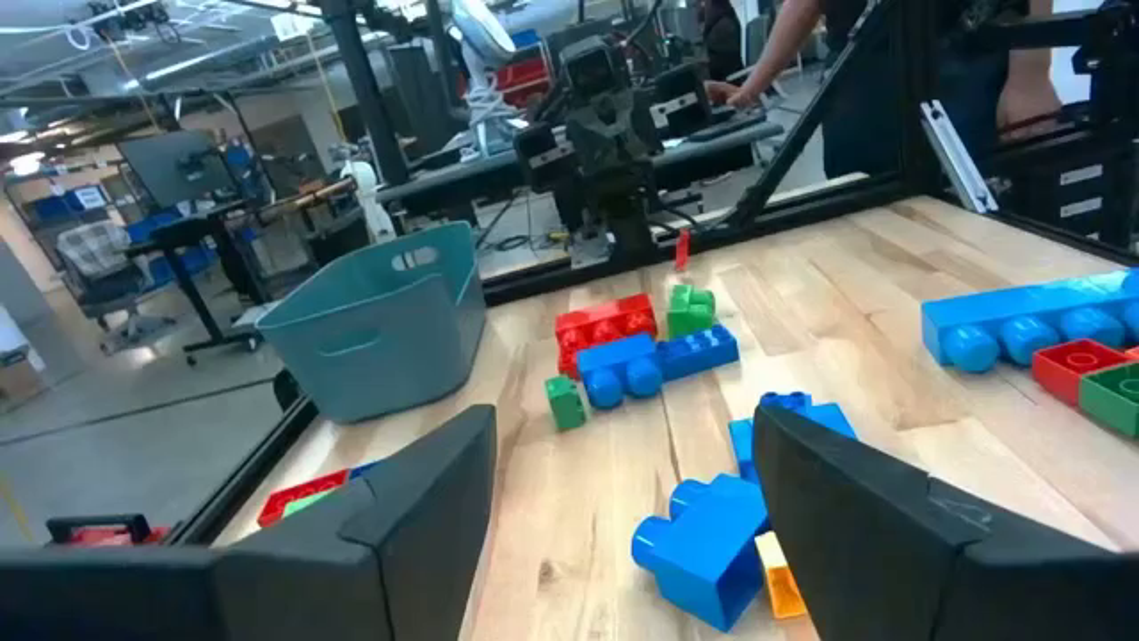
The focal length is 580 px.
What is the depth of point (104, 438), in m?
3.236
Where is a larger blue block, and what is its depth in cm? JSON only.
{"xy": [986, 326], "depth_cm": 36.7}
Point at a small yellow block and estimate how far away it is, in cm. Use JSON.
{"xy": [780, 604], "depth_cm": 25.2}
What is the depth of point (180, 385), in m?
3.737
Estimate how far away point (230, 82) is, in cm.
461.5
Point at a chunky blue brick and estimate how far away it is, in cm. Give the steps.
Position in the image: (702, 349)
Edges: (661, 362), (734, 340)
Size in the image = sqrt((734 - 661)^2 + (362 - 340)^2) = 76 px
Actual size: about 6.2 cm
Distance from the camera = focal length * actual size / size in the image = 580 * 6.2 / 76 = 47.3 cm
